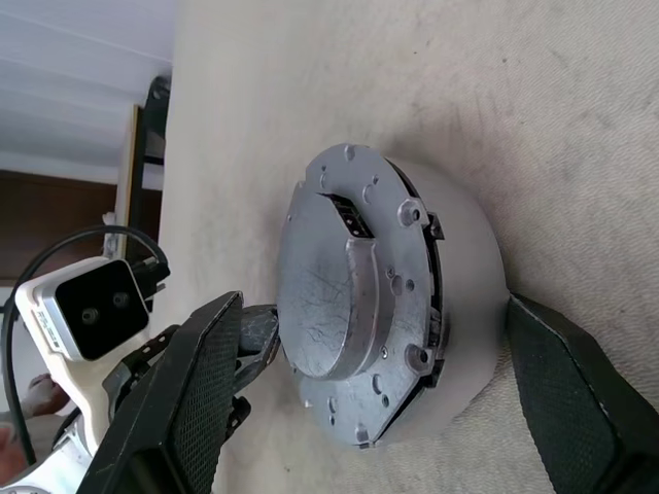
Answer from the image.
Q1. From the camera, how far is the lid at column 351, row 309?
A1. About 9.6 cm.

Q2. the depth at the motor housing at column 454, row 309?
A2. About 8.8 cm.

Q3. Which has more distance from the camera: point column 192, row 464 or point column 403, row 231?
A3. Point column 403, row 231.

